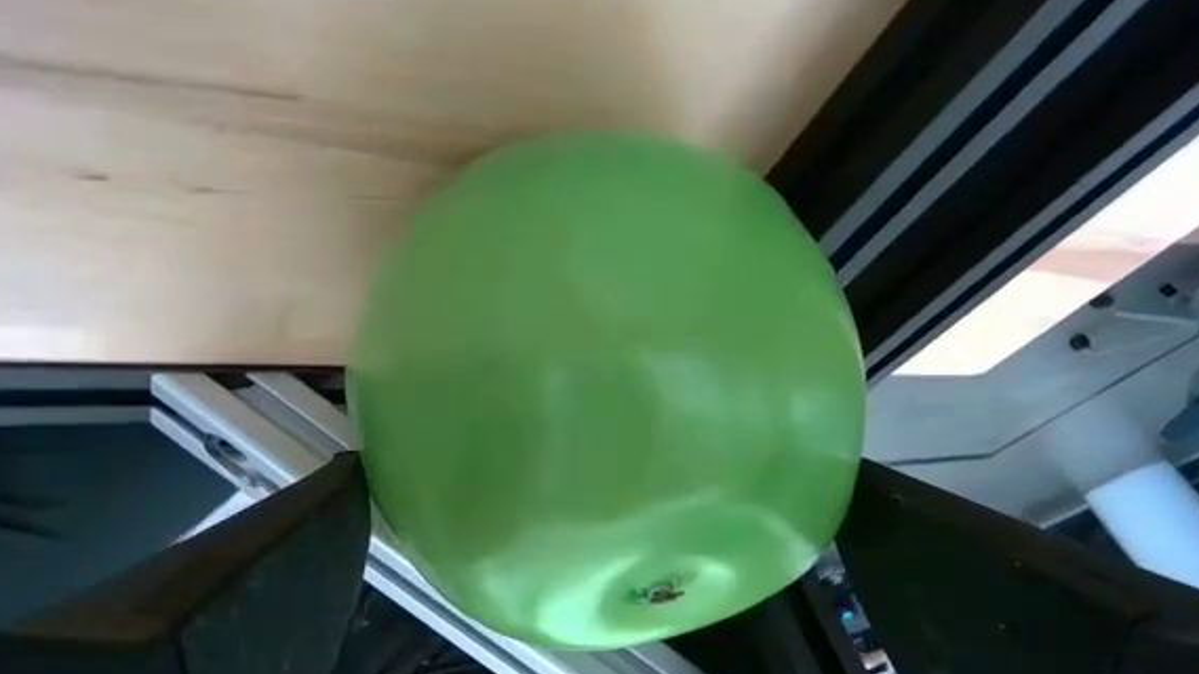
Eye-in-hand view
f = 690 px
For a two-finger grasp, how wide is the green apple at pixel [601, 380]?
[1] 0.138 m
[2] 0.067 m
[2] 0.067 m
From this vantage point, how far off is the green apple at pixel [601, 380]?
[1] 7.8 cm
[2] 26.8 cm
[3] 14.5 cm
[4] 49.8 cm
[1] 7.8 cm
